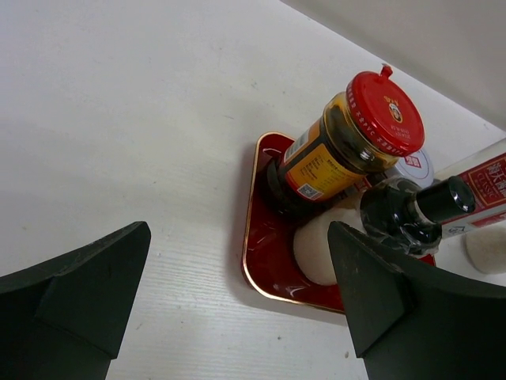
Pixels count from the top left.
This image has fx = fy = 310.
Question: What's the straight-line gap from fingertip to the red-lidded jar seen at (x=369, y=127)? I need it in metres. Round it.
Answer: 0.11m

Question: Would the red tray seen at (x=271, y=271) remain out ahead of the end effector after it moves 0.09m forward? Answer yes or no.
Answer: no

Question: Side of the red tray with respect to the end effector: left or right?
Answer: right

